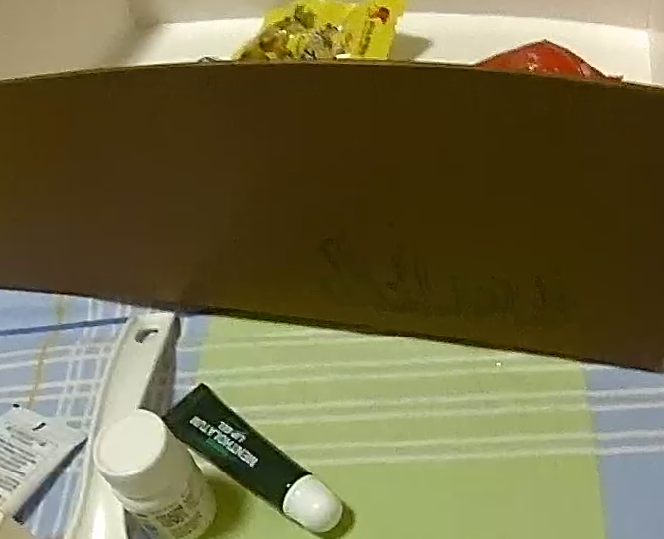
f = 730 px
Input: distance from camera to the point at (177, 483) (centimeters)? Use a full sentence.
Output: The distance from the camera to the point at (177, 483) is 20.7 cm.
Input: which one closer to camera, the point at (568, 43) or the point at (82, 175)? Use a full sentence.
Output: The point at (568, 43) and the point at (82, 175) differ in depth, and the closer of them is the point at (82, 175).
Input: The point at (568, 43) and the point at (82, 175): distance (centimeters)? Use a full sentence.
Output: Taking depth into account, the point at (568, 43) and the point at (82, 175) are 26.6 cm apart.
